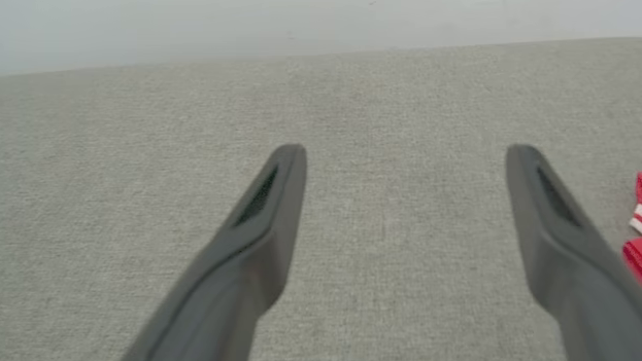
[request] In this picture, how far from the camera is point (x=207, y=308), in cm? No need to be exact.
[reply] Looks like 7 centimeters.
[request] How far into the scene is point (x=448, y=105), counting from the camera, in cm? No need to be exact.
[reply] It's 36 centimeters away.
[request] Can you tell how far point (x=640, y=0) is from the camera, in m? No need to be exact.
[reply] Its depth is about 0.55 meters.
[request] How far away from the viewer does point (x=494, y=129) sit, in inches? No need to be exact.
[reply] Depth: 13 inches.
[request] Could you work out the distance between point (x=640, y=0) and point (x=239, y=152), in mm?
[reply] 529 millimeters
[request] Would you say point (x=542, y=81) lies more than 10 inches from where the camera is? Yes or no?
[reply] Yes.
